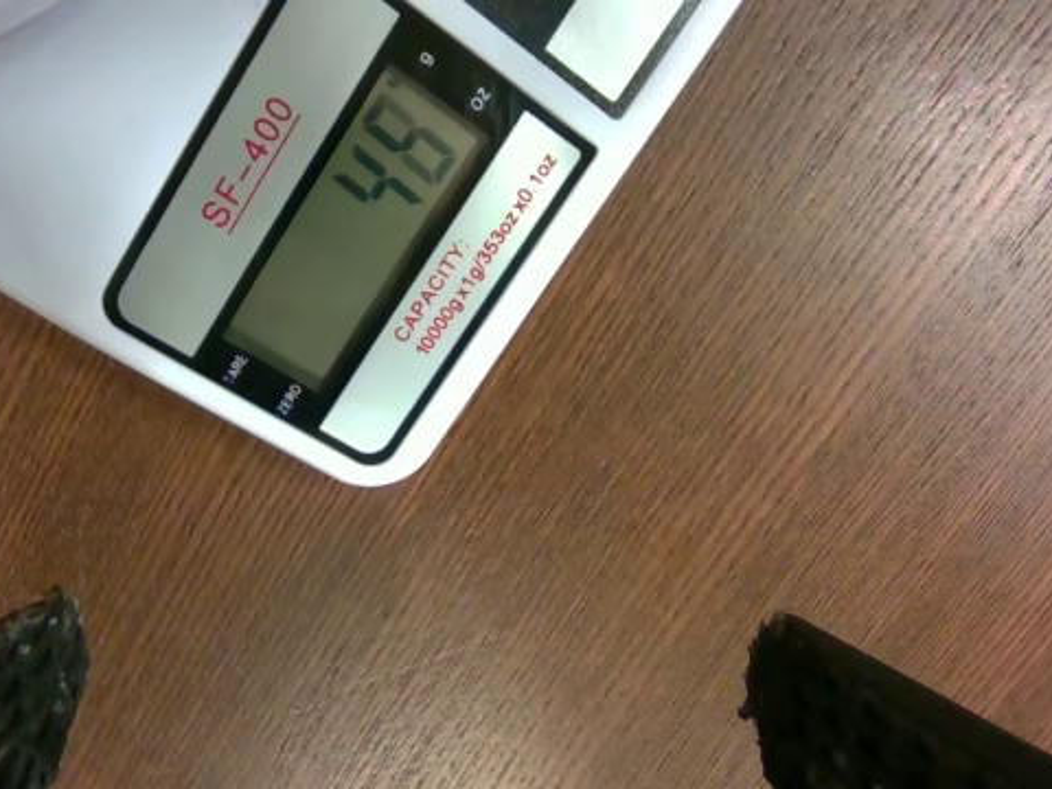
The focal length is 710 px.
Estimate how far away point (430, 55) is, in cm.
11.3
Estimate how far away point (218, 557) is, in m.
0.150
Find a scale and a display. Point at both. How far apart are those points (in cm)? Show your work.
Scale: pixel (277, 187), depth: about 11.5 cm
Display: pixel (393, 174), depth: about 11.7 cm
Offset in the image plane: about 1.9 cm
Depth offset = 11.7 - 11.5 = 0.2 cm
Total distance = sqrt(offset in the image plane^2 + depth offset^2) = sqrt(1.9^2 + 0.2^2) = 1.9 cm
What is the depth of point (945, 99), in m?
0.135
